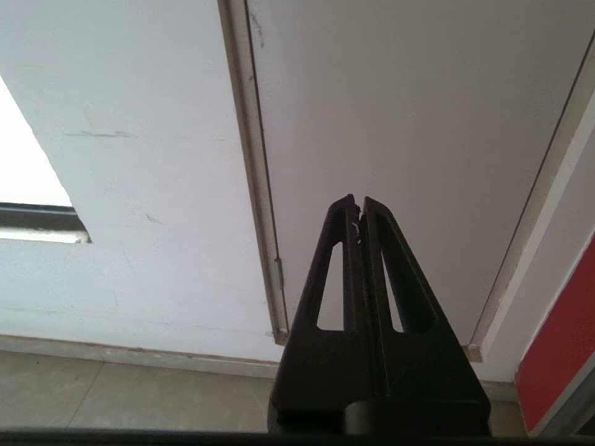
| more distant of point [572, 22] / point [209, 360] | Point [209, 360]. |
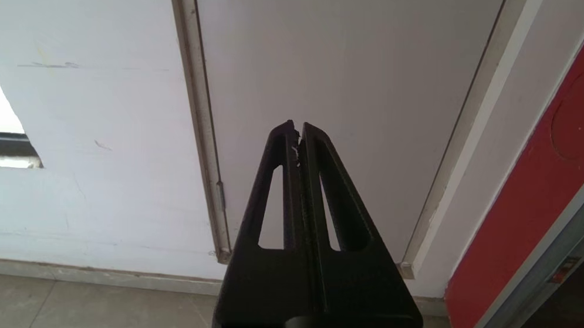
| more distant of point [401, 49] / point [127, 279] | Point [127, 279]. |
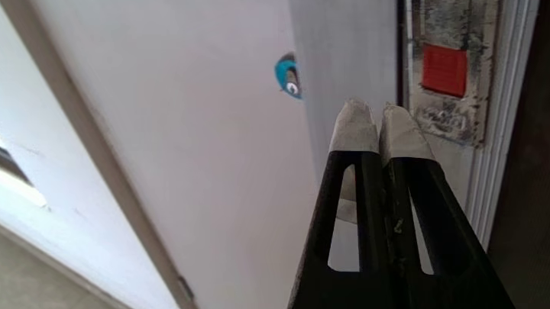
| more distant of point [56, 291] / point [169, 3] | Point [56, 291]. |
